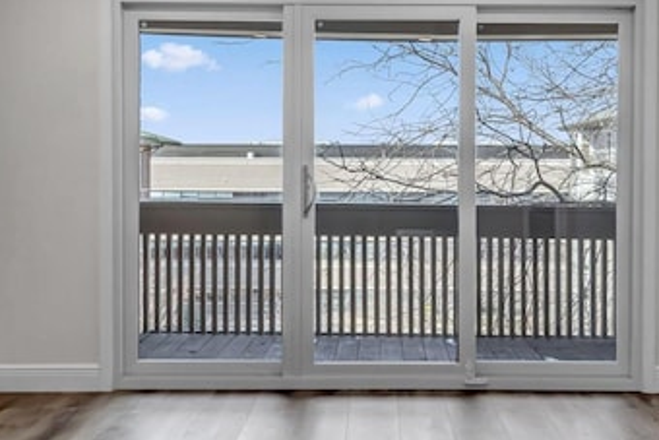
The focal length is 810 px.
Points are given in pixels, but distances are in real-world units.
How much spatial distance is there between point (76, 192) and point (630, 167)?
2917mm

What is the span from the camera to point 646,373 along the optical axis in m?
4.14

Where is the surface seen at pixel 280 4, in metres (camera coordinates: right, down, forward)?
(-0.25, -1.13, 4.28)

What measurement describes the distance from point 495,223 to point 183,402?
1.85m

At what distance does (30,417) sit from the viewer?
3873mm

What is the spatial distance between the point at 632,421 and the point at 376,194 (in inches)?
67.4

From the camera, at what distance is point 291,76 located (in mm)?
4313

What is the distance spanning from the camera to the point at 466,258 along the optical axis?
168 inches

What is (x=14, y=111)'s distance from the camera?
4331 millimetres

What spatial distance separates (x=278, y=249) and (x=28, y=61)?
5.29 feet

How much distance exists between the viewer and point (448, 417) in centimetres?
375

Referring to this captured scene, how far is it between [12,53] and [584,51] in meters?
2.99

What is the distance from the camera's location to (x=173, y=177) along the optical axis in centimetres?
443

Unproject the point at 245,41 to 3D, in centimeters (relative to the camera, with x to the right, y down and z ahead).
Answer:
(-44, -95, 436)

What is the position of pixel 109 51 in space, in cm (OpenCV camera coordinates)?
(-113, -87, 428)

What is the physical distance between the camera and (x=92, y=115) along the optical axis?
14.1ft

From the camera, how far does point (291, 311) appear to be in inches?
171

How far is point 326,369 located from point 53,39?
2.23 meters
